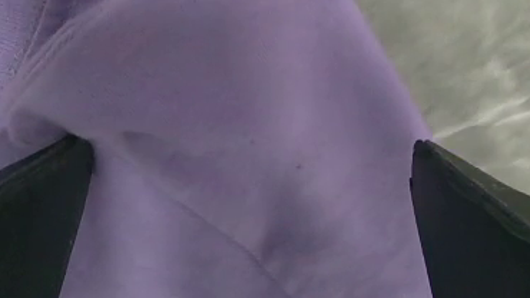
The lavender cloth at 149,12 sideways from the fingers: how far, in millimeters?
left: 24 mm
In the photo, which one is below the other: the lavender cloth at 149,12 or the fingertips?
the fingertips
